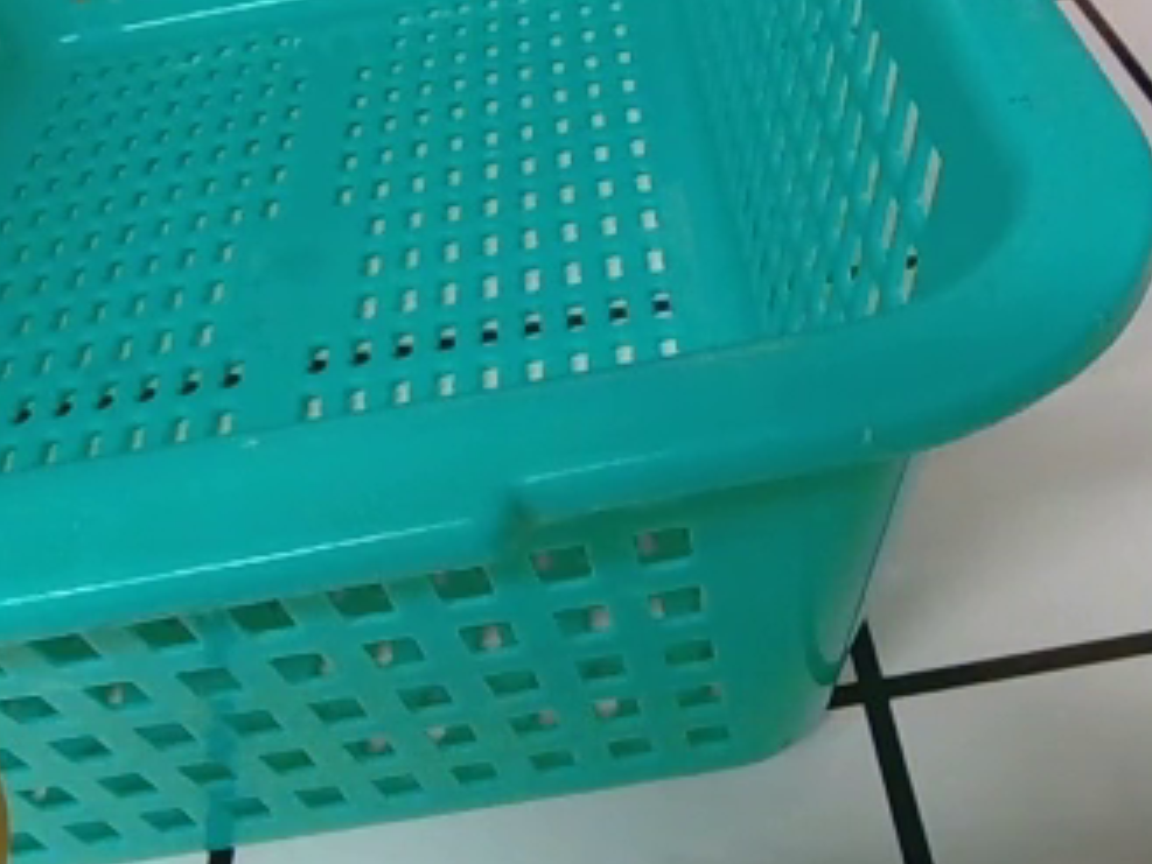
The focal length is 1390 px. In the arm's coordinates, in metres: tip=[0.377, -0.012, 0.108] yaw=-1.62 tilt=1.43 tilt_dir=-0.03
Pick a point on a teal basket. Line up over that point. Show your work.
Teal basket: pixel (292, 197)
Where the gripper would land: below the image
Gap right in the image: about -0.101 m
Gap up in the image: about 0.231 m
Image right, in the arm's axes = (cos(yaw), sin(yaw)) = (cos(-1.62), sin(-1.62)) = (-0.049, -0.999)
Image up, in the arm's axes = (-sin(yaw), cos(yaw)) = (0.999, -0.049)
Move = gap right * image right + gap up * image up = -0.101 * (-0.049, -0.999) + 0.231 * (0.999, -0.049) = (0.236, 0.090) m
New position = tip + move = (0.377, -0.012) + (0.236, 0.090) = (0.613, 0.078) m
Distance to move = sqrt(0.236^2 + 0.090^2) = 0.253 m
Lined up before the move (within 0.02 m)? 0.253 >= 0.02, so no
